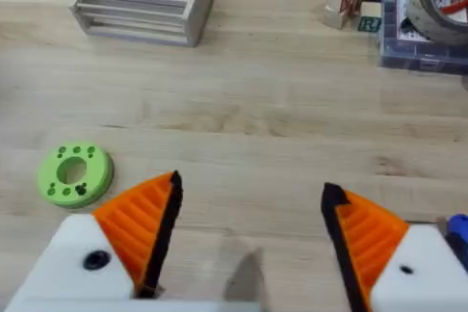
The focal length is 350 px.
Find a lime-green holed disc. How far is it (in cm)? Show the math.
Pixel: (69, 194)
Edge pixels: (39, 174), (113, 174)
Size in pixels = 113 - 39 = 74 px
Physical size ≈ 9.0 cm
Distance = focal length · physical size / size in pixels = 350 · 9.0 / 74 = 42.6 cm
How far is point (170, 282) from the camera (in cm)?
39.8
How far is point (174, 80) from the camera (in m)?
0.515
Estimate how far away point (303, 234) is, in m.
0.414
